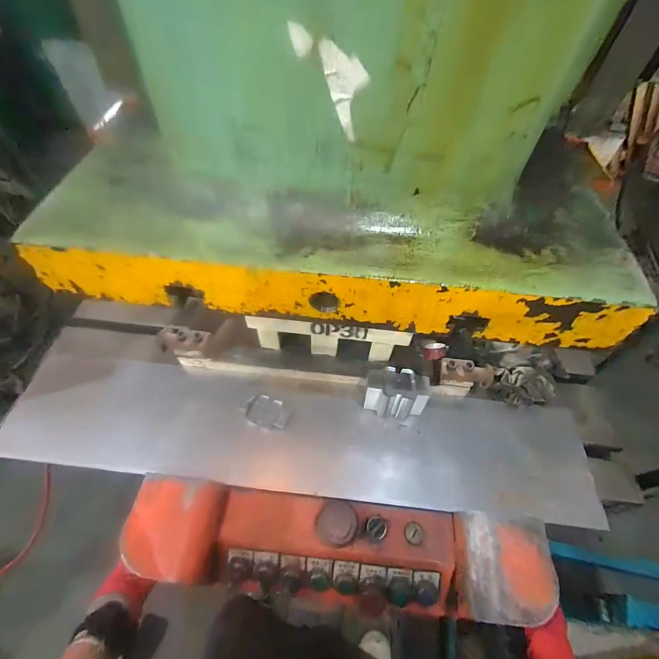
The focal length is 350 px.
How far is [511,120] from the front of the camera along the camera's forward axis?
283 mm

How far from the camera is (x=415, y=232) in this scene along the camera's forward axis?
34.9cm

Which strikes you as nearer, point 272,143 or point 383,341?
point 272,143

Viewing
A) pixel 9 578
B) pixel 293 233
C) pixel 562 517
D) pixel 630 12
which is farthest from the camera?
pixel 9 578

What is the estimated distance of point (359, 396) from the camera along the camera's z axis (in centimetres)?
62.9

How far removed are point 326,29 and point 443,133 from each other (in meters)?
0.117

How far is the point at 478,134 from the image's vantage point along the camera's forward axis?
11.40 inches

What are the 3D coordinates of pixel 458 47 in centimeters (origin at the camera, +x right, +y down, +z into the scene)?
(9.0, -19.7, 24.2)

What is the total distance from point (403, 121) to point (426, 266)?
12.4 cm

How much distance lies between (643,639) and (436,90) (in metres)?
1.041

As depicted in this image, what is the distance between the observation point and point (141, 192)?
373 mm

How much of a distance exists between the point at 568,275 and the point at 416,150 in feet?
0.613

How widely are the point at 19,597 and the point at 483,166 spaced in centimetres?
178.7

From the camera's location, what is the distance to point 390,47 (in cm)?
24.3

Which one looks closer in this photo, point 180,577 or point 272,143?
point 272,143

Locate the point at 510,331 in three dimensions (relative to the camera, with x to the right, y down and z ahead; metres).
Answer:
(0.190, 0.002, 0.364)

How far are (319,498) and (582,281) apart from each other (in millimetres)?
451

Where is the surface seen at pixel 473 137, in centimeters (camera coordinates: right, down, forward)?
(12.1, -16.1, 29.2)

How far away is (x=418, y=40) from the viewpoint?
0.239 m

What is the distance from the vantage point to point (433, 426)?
619 mm

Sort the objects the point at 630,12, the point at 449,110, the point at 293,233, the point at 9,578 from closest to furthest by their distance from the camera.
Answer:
1. the point at 449,110
2. the point at 293,233
3. the point at 630,12
4. the point at 9,578

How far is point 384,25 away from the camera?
9.17 inches

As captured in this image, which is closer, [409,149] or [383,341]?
[409,149]
